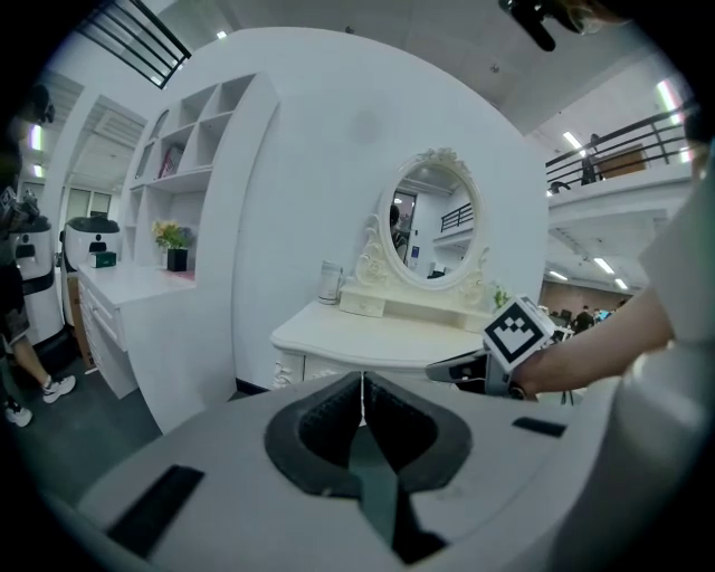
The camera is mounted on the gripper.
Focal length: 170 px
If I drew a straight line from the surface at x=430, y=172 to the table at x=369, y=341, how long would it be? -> 84.1 centimetres
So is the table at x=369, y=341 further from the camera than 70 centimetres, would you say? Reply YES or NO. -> NO
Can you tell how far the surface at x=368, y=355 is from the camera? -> 36.4 centimetres
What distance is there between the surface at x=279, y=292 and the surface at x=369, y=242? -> 51.2 centimetres
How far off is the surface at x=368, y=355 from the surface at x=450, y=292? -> 58.1 centimetres
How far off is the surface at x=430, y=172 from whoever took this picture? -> 71.4 centimetres
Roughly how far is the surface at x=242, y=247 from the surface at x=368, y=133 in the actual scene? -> 89.3 centimetres
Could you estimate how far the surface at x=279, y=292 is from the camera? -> 81.3 centimetres
